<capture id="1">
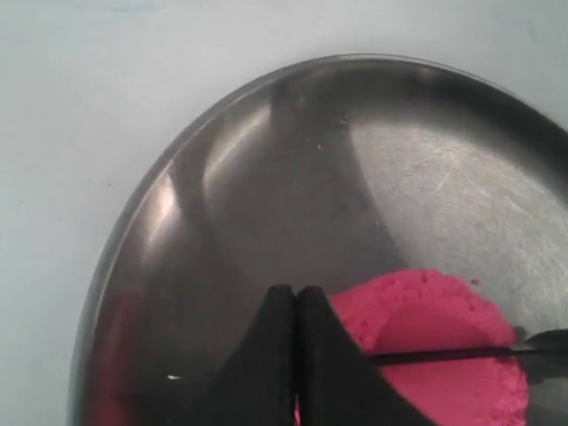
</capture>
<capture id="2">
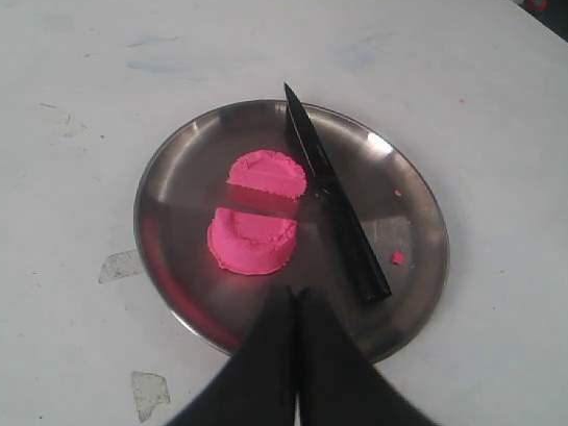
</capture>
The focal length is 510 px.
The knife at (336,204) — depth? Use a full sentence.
The knife at (336,204) is at a depth of 45.1cm.
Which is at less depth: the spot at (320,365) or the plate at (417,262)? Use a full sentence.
Of the spot at (320,365) and the plate at (417,262), the one in front from the camera's view is the spot at (320,365).
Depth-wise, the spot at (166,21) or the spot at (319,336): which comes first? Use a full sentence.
In the depth comparison of the spot at (166,21) and the spot at (319,336), the closer one is the spot at (319,336).
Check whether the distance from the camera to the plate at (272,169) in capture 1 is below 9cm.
nope
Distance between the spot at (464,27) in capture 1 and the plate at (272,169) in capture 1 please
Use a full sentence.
The vector from the spot at (464,27) in capture 1 to the plate at (272,169) in capture 1 has a length of 15.6cm.
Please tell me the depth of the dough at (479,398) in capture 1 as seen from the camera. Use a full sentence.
In camera coordinates, the dough at (479,398) in capture 1 has a depth of 14.8cm.
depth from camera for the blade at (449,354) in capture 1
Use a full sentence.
The blade at (449,354) in capture 1 appears at a camera distance of 15.0cm.
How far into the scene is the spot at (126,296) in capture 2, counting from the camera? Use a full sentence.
The camera sees the spot at (126,296) in capture 2 at a depth of 38.3cm.
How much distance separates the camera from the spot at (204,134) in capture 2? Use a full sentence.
The photo places the spot at (204,134) in capture 2 at a depth of 47.4cm.
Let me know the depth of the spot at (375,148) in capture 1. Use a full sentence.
The spot at (375,148) in capture 1 is at a depth of 21.1cm.
